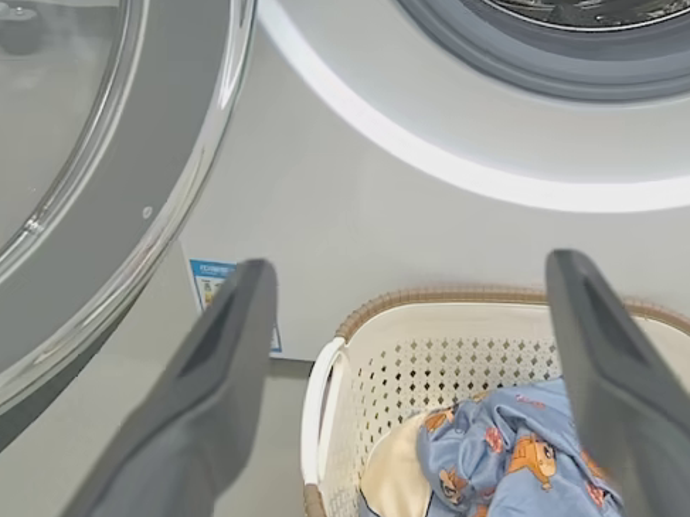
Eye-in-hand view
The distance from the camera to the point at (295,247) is 20.7 inches.
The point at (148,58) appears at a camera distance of 11.2 inches.
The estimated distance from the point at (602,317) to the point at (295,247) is 17.6 inches.
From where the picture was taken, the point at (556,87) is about 16.7 inches away.
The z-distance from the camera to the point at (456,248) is 19.8 inches.
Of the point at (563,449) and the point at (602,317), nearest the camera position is the point at (602,317).
